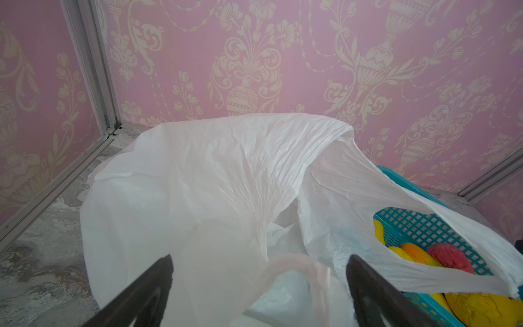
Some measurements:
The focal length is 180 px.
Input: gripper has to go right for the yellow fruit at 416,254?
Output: yes
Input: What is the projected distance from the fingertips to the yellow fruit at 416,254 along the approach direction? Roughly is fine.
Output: 7 in
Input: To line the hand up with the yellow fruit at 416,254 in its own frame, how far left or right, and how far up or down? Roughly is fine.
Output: right by 12 in; down by 9 in
